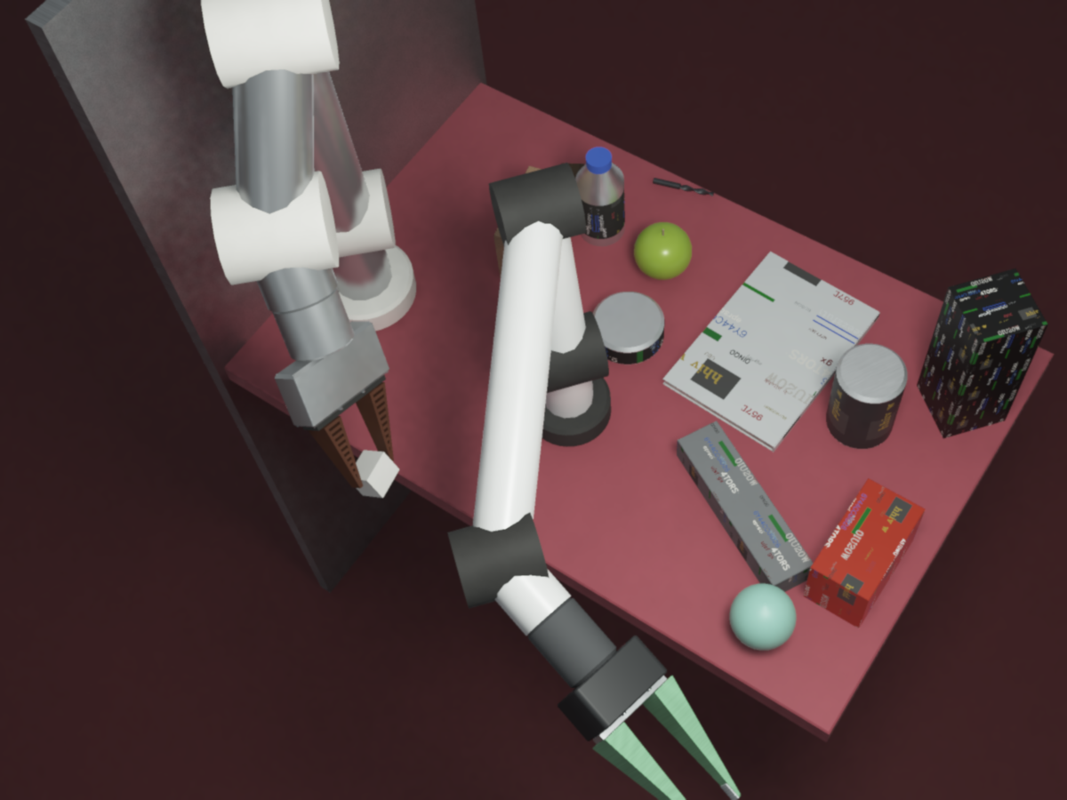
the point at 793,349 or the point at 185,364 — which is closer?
the point at 793,349

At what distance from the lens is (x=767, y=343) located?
161.4 centimetres

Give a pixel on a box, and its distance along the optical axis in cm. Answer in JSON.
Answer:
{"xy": [743, 508], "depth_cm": 148.2}

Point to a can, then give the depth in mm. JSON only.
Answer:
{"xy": [865, 396], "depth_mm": 1458}

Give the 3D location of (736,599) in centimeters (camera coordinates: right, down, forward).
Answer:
(20.7, 20.3, 141.8)

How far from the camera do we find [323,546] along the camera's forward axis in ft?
7.015

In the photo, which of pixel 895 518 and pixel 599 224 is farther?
pixel 599 224

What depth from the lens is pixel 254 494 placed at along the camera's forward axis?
92.34 inches

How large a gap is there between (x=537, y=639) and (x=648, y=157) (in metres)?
1.555

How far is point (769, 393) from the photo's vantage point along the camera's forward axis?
1.580 m

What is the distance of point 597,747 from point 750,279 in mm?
641

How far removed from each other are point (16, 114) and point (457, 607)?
4.703ft

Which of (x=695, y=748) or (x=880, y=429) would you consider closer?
(x=695, y=748)

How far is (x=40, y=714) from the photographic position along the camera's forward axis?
2.176 m

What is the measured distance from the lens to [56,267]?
262.0cm

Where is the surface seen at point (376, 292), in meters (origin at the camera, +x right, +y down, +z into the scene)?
(-0.186, -0.128, 1.652)

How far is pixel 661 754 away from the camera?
6.809ft

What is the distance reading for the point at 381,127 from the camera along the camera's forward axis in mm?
1710

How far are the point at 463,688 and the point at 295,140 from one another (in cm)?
114.3
